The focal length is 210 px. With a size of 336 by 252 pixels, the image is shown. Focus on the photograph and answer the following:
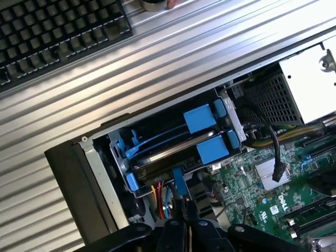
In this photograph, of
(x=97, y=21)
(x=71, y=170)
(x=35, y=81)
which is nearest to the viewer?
(x=71, y=170)

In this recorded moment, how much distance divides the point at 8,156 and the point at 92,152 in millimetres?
274

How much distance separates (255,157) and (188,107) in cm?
17.6

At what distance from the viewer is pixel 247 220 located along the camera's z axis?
33.7 cm

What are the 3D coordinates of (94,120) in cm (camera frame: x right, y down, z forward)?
(-12.8, -1.3, 35.9)

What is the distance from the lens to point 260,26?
35.8cm

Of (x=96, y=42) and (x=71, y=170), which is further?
(x=96, y=42)

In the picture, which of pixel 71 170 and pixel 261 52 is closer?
pixel 71 170

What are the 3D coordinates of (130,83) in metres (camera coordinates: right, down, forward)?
(-0.064, -0.077, 0.358)

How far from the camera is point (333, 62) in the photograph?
7.38 inches

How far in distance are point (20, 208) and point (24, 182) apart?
0.047 m

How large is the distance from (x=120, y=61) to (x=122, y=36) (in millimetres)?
40

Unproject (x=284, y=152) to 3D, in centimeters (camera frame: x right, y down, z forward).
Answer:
(19.2, 3.9, 33.7)

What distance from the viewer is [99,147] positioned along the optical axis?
0.191m

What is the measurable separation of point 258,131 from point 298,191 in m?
0.125

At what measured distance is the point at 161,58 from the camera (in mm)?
357

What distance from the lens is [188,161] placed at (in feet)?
0.663

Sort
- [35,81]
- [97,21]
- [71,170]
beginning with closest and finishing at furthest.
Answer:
[71,170]
[97,21]
[35,81]

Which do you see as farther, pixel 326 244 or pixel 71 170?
pixel 326 244

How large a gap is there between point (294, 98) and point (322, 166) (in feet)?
0.734

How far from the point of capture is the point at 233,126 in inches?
7.78

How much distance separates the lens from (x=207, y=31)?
358 millimetres

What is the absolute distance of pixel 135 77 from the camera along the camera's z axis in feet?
1.173
